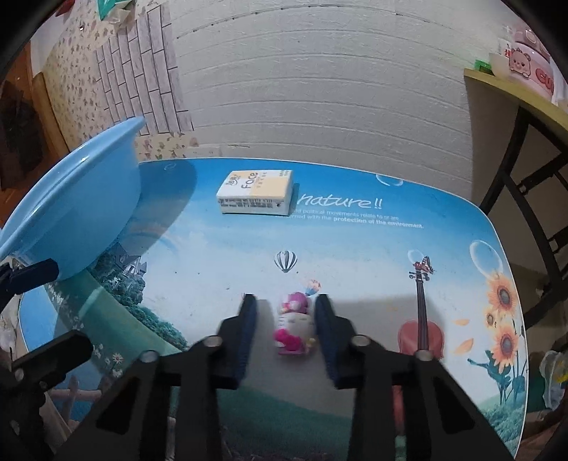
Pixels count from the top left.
Q1. How far away does pixel column 206, row 196 sit from the point where this was shot? Use m. Digits only.
A1. 0.217

Q2. Camera-to-pixel column 307, row 112 range? Use m. Digits only.
A2. 0.566

Q3. camera to the picture-printed table at column 213, row 255 distance pls
Use m. Digits only.
A3. 0.163

